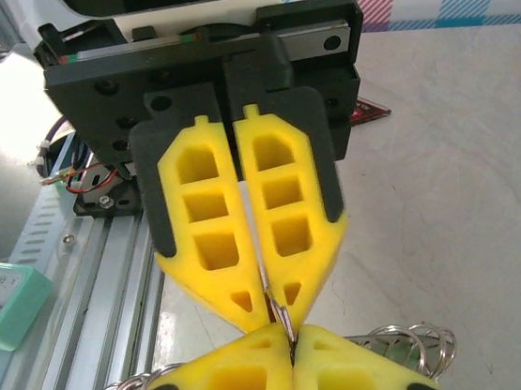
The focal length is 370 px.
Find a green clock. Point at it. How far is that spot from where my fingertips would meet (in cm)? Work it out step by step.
Where the fingertips would meet: at (292, 346), depth ≈ 9.3 cm
Green clock: at (21, 290), depth ≈ 28.7 cm
Ahead = object depth - fingertip depth = 28.7 - 9.3 = 19.4 cm
Right of the fingertips ≈ -21.0 cm
Down from the fingertips ≈ 3.0 cm
Distance = sqrt(ahead^2 + right^2 + down^2) = sqrt(19.4^2 + (-21.0)^2 + 3.0^2) = 28.7 cm
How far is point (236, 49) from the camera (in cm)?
11.2
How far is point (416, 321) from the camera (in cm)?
29.7
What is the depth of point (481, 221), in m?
0.357
